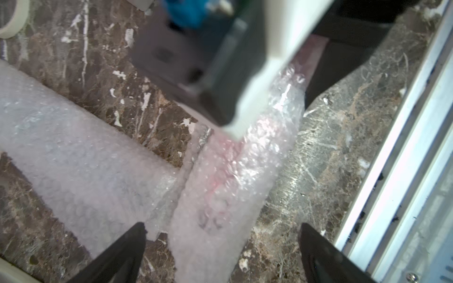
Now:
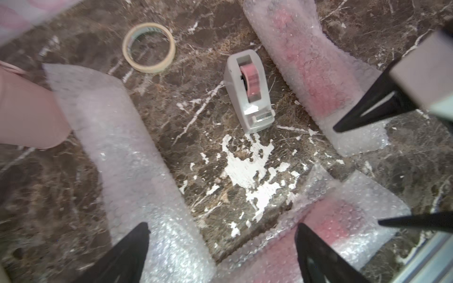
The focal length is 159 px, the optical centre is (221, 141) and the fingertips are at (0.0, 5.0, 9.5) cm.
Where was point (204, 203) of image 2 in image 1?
[145, 121]
